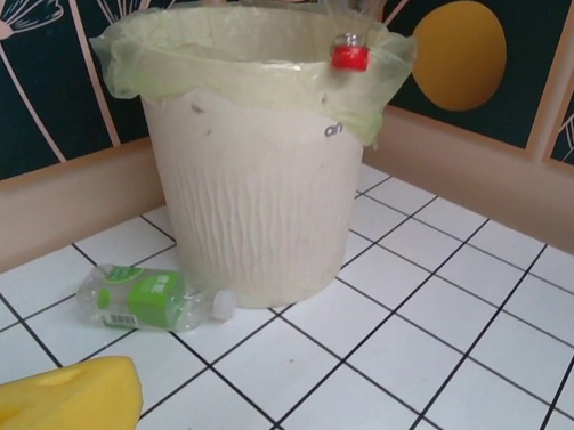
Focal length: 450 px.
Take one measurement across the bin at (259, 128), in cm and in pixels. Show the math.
Real span ≈ 34.8 cm
Edge pixels: (181, 264), (269, 2)
Span in the image = √((269 − 181)² + (264 − 2)²) = 276 px
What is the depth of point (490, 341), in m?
0.534
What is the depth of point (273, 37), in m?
0.586
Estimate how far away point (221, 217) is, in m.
0.462
